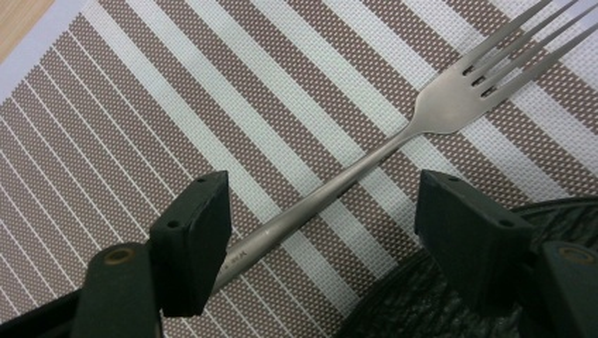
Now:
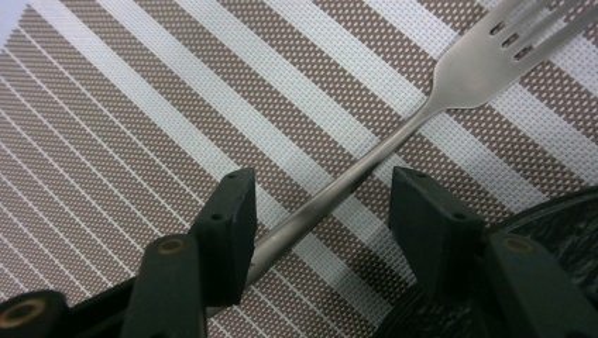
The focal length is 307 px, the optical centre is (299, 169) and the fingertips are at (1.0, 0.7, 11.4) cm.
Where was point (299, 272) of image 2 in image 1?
[285, 266]
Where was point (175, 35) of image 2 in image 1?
[197, 45]
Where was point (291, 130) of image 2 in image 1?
[291, 138]
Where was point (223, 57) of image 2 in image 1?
[236, 68]
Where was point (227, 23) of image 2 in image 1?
[242, 39]
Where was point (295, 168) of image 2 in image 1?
[291, 172]
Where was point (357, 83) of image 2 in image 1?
[351, 104]
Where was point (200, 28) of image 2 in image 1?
[219, 41]
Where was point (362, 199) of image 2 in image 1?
[348, 204]
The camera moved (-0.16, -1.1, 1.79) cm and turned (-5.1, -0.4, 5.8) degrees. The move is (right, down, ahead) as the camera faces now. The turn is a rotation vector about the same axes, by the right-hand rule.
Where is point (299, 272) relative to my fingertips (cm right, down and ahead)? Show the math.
Match in image 1: (285, 266)
Lens distortion: small
Corrected for the turn = (285, 266) rotated by (5.1, 0.4, -5.8) degrees = (296, 238)
Disparity in y = 238 - 272 = -34 px
Pixels from centre = 238 - 169 = 69 px
Depth = (focal length * move down - pixels from centre * move ahead) / disparity = (307 * (-1.1) - 69 * 1.79) / (-34) = (-337.7 - 123.51) / (-34) = -461.21 / (-34) = 13.6 cm
Right of the camera = (x - centre x) * depth / focal length = (299 - 299) * 13.6 / 307 = 0.0 cm
Down from the camera = (y - centre y) * depth / focal length = (272 - 169) * 13.6 / 307 = 4.6 cm
Offset = (right, down, depth) - fingertips = (0.0, 4.6, 13.6) - (1.0, 0.7, 11.4) = (-1.0, 3.9, 2.2) cm
If I closed now, would that point be between the fingertips? no
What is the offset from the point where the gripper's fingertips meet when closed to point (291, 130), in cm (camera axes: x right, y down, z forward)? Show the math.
Match in image 1: (291, 138)
Lens distortion: small
Corrected for the turn = (291, 138) rotated by (5.1, 0.4, -5.8) degrees = (289, 111)
Disparity in y = 111 - 130 = -19 px
Pixels from centre = 111 - 169 = -58 px
Depth = (focal length * move down - pixels from centre * move ahead) / disparity = (307 * (-1.1) - (-58) * 1.79) / (-19) = (-337.7 - (-103.82)) / (-19) = -233.88 / (-19) = 12.3 cm
Right of the camera = (x - centre x) * depth / focal length = (291 - 299) * 12.3 / 307 = -0.3 cm
Down from the camera = (y - centre y) * depth / focal length = (130 - 169) * 12.3 / 307 = -1.6 cm
Offset = (right, down, depth) - fingertips = (-0.3, -1.6, 12.3) - (1.0, 0.7, 11.4) = (-1.3, -2.3, 0.9) cm
If I closed now, would that point be between the fingertips? no
